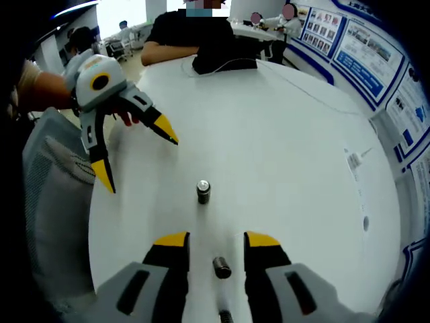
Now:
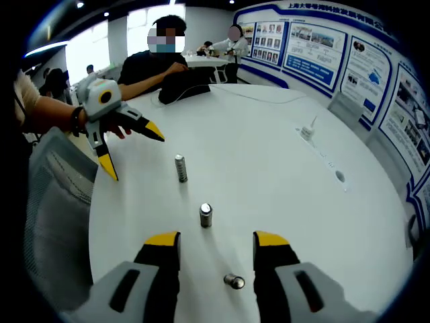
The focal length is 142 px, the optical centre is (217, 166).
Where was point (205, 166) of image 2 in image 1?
[233, 183]
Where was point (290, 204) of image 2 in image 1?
[310, 252]
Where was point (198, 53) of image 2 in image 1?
[245, 22]
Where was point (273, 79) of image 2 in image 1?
[320, 69]
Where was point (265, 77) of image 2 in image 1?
[311, 64]
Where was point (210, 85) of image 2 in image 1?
[257, 61]
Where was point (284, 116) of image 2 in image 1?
[334, 127]
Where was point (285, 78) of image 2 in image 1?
[333, 72]
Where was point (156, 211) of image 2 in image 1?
[161, 232]
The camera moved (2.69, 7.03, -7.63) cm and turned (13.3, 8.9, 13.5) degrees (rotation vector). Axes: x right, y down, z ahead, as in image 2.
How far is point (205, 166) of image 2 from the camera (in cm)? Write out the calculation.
In image 1: (233, 183)
Lens distortion: small
Without the rotation = (233, 183) rotated by (-13.3, -8.9, -13.5) degrees = (219, 216)
Shift in y = 216 − 166 = 50 px
Pixels from centre = 216 − 166 = 50 px
Depth = (focal length × move down − pixels from centre × move ahead) ÷ shift = (142 × 7.03 − 50 × (-7.63)) ÷ 50 = (998.26 − (-381.5)) ÷ 50 = 1379.76 ÷ 50 = 27.6 cm
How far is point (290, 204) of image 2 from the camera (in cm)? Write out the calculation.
In image 1: (310, 252)
Lens distortion: too large to triangulate
Depth ≈ 23.0 cm
